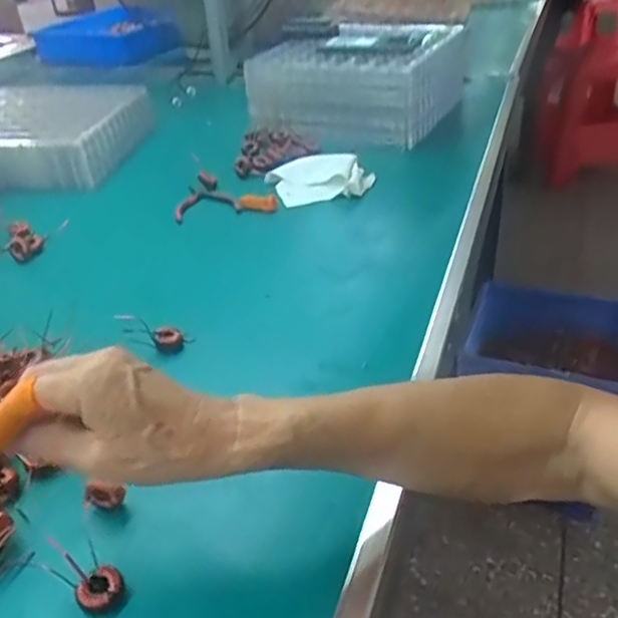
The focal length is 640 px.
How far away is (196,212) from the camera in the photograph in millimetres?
827

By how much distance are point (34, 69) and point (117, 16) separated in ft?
0.821

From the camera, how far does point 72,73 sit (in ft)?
4.990

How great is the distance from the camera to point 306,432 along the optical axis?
1.172 ft

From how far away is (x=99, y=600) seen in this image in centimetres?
37.4

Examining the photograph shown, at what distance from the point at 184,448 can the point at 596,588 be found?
1.066 m

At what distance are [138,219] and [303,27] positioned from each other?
1.628 feet

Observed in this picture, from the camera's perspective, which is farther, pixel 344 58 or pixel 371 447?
pixel 344 58

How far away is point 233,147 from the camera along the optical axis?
3.180 feet

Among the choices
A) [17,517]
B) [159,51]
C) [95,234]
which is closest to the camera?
[17,517]

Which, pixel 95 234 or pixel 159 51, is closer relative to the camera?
pixel 95 234

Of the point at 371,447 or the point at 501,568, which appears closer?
the point at 371,447

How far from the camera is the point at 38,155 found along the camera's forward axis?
0.896 m

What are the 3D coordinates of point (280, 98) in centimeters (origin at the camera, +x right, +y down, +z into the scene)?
(-4.5, -32.7, 99.1)

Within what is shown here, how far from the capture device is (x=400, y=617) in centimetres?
109.2

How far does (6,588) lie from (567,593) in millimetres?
1021

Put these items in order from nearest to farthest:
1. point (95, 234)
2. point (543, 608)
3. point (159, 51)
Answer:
point (95, 234) → point (543, 608) → point (159, 51)

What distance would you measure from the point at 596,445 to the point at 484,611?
2.896 feet

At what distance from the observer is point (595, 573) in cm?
114.8

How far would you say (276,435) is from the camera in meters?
0.353

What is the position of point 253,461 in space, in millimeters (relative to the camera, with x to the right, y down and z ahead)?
(-31, 85, 353)

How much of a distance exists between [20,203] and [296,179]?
0.404m

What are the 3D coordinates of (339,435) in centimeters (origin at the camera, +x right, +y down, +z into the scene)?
(1.8, 7.3, 36.5)
